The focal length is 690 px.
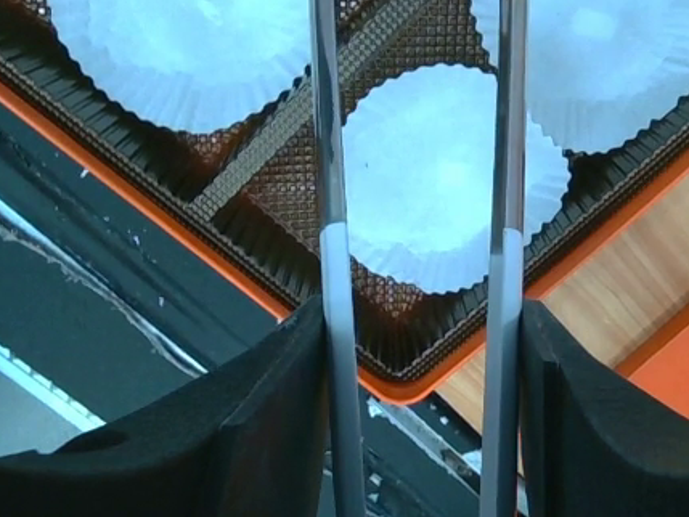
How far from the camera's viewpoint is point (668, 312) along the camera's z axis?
31.3 centimetres

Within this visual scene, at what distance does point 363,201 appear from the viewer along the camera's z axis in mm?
289

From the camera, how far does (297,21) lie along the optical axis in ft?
0.84

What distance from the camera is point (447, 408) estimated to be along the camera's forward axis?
0.34 meters

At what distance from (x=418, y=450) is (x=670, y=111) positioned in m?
0.20

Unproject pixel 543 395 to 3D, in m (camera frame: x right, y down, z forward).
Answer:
(0.032, 0.022, 0.107)

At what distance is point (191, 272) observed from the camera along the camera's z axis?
315mm

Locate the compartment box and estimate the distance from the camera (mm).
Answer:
(262, 156), 280 mm

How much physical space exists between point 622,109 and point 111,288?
0.23m

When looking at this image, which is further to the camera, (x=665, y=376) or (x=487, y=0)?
(x=665, y=376)

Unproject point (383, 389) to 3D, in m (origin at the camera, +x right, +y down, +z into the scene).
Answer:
(0.016, 0.051, 0.274)

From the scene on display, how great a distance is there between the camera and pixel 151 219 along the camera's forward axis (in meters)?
0.28

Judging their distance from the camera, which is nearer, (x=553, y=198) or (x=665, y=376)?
(x=553, y=198)

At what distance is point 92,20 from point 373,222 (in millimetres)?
127

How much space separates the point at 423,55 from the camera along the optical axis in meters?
0.26

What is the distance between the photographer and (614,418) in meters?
0.08

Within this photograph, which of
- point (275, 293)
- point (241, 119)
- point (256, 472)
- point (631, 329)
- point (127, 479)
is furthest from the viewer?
point (631, 329)

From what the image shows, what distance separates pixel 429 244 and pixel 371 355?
5.2cm
